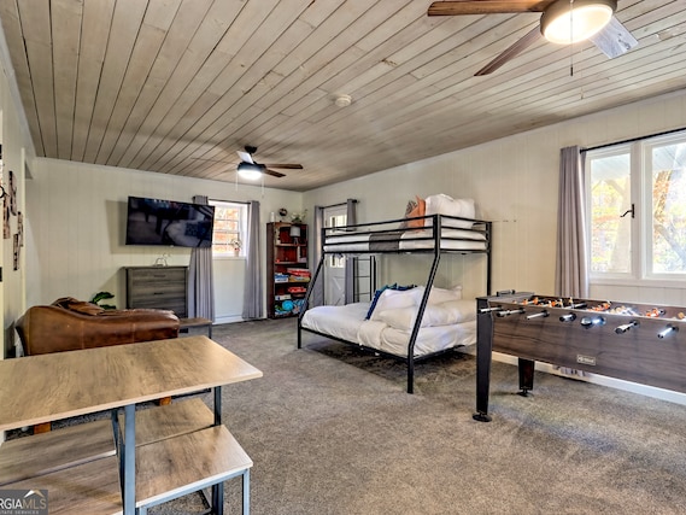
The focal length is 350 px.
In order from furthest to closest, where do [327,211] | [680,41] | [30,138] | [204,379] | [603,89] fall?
1. [327,211]
2. [30,138]
3. [603,89]
4. [680,41]
5. [204,379]

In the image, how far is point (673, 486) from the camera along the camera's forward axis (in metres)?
1.76

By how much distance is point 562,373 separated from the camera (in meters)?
3.37

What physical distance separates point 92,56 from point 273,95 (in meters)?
1.22

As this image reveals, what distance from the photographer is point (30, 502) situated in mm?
1202

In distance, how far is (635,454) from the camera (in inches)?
80.8

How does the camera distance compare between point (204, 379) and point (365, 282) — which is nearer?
point (204, 379)

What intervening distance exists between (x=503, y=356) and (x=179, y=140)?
4423 mm

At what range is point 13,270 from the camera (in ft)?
9.44

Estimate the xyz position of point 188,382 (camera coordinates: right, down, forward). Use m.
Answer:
(-0.54, 0.44, 1.26)

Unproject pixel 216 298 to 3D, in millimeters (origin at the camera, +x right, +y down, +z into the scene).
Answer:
(-2221, 723, 6345)

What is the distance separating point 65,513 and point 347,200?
210 inches

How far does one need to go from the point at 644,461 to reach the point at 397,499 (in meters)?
1.50

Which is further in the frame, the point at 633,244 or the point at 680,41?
the point at 633,244

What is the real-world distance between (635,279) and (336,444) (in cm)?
297

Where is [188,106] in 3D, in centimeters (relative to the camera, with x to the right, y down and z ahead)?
(-137, -134, 322)

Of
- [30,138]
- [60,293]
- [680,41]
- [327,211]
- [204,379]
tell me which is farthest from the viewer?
[327,211]

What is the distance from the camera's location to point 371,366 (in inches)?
150

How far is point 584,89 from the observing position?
111 inches

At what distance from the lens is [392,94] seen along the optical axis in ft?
9.71

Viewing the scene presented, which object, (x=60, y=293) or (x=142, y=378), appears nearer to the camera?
(x=142, y=378)

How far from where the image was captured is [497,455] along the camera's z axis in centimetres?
207

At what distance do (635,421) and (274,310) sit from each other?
540 centimetres
